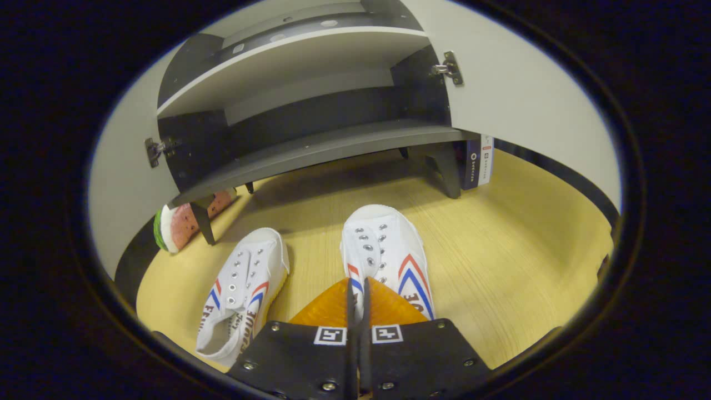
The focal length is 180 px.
Estimate the true distance between the spot at x=291, y=264 and the spot at x=256, y=213. I need it in cm. Roughly is fine. 20
Estimate the true distance between the spot at x=294, y=131 and the spot at x=224, y=276. I need it in cm. Roughly is fine. 39
Estimate the true distance between the spot at x=326, y=274 and the spot at x=253, y=103. I need it in cm. Roughly is fine. 47
What depth would a depth sensor at the camera report for the spot at x=326, y=274 (cm)? Roughly is fine. 18
Looking at this photo, what's the depth of the spot at x=291, y=264 (cm)? Roughly is fine. 20
The spot at x=326, y=99 and the spot at x=224, y=276: which is further from the camera? spot at x=326, y=99
How far is the spot at x=294, y=131 from me, looking through this camera (cm)? Roughly is fine. 39
I want to know how far the spot at x=253, y=103 is from the camera. I need it in cm. Roughly is fine. 33
